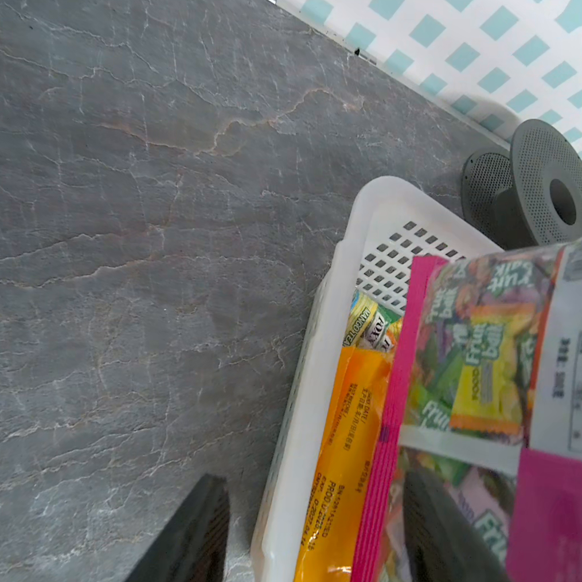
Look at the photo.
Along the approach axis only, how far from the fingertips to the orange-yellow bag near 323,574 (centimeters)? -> Roughly 6.5 centimeters ahead of the tips.
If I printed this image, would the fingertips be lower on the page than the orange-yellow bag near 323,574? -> No.
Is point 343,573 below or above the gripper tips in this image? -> Point 343,573 appears below the gripper tips in the image.
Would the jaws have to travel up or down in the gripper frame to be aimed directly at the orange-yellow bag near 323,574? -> Move the gripper down.
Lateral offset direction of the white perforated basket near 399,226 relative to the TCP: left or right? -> From what I can see, right.
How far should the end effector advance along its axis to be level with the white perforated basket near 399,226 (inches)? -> Roughly 7.2 inches ahead of the tips.
